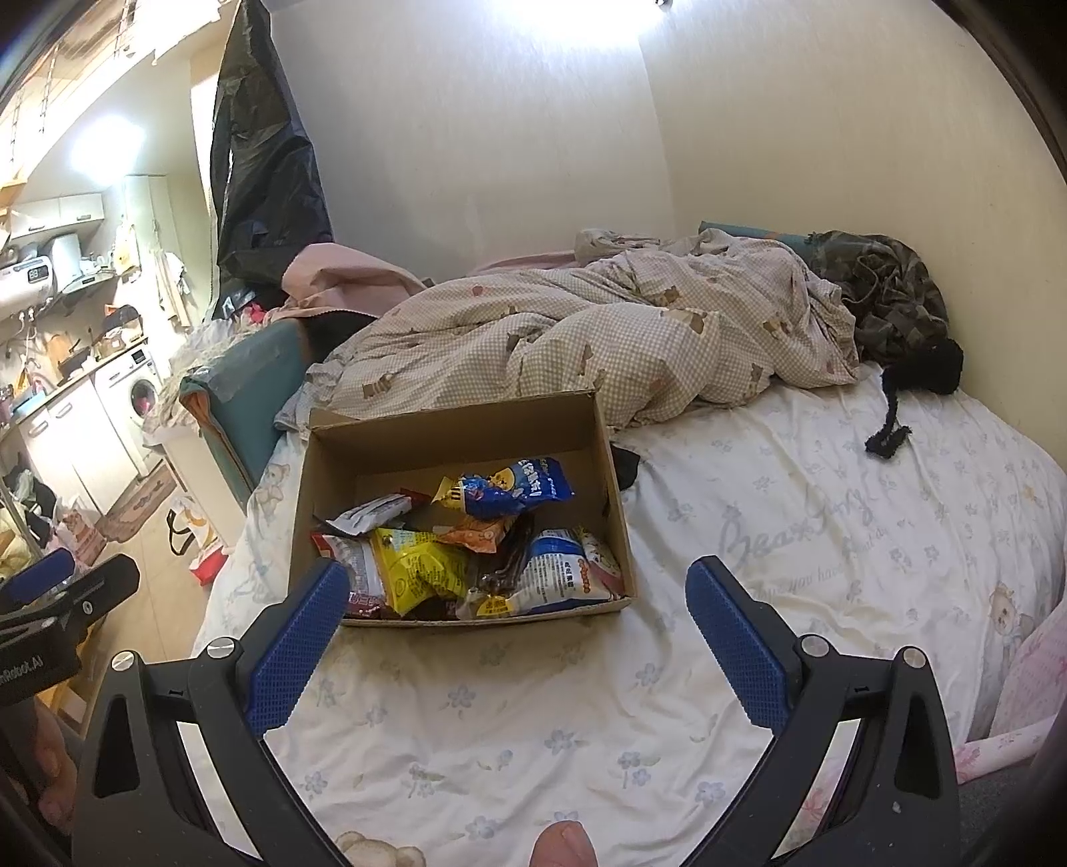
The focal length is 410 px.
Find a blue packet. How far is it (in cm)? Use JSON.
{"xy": [520, 485], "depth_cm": 35.1}
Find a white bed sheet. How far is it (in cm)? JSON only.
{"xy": [450, 745], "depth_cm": 25.2}
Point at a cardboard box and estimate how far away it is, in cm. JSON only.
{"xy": [353, 461], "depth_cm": 42.9}
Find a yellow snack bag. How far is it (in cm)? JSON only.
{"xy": [417, 567], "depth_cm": 31.7}
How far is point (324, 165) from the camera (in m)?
1.32
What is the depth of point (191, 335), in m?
0.85
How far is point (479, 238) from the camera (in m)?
1.59
